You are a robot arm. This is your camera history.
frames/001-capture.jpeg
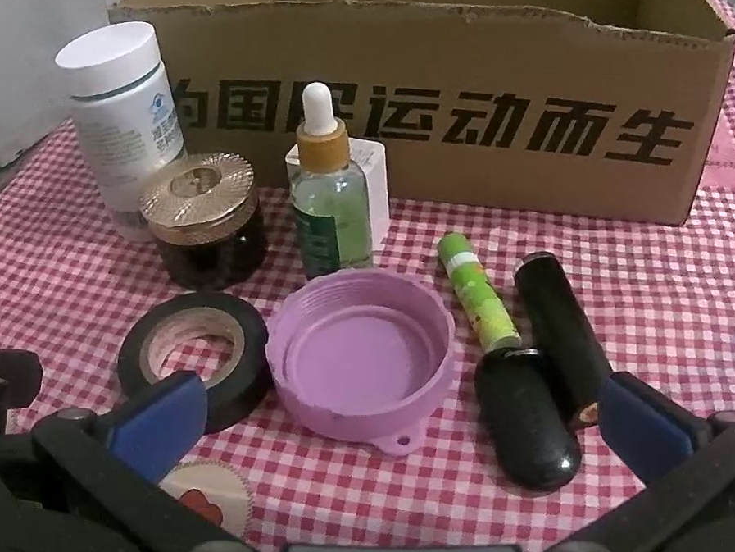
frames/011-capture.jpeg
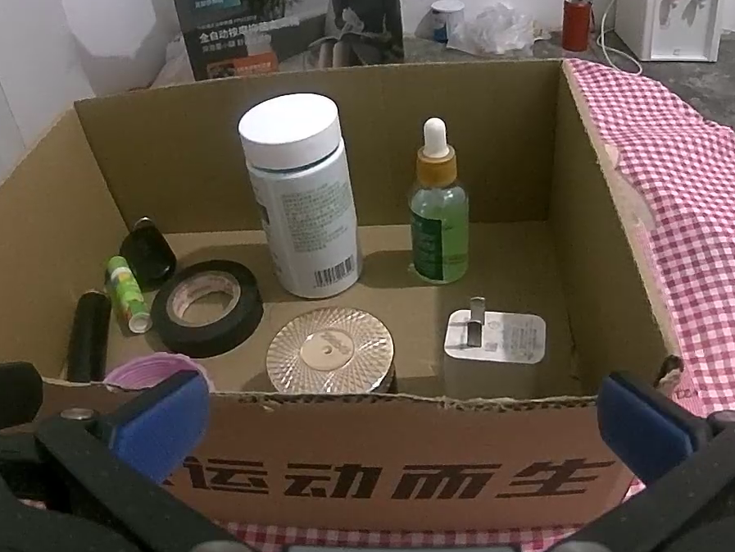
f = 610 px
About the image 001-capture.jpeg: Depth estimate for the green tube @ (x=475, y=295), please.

26.1 cm

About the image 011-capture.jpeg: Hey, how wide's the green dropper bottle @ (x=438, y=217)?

3.3 cm

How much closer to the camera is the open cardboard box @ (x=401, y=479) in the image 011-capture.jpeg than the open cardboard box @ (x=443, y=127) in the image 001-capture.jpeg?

9.2 cm

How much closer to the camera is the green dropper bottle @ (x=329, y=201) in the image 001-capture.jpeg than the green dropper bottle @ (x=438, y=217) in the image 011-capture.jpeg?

8.0 cm

